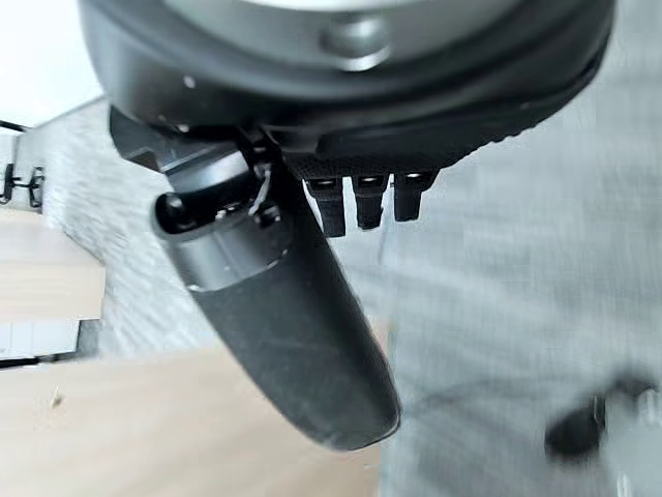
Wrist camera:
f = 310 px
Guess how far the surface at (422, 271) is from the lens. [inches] 25.8 in.
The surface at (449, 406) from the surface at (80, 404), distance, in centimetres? 57.2 cm.
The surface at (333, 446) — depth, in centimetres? 8.7 cm.
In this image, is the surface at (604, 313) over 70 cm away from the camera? No.
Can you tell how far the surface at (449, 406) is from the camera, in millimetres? 593 mm.
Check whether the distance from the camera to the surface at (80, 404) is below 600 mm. Yes.
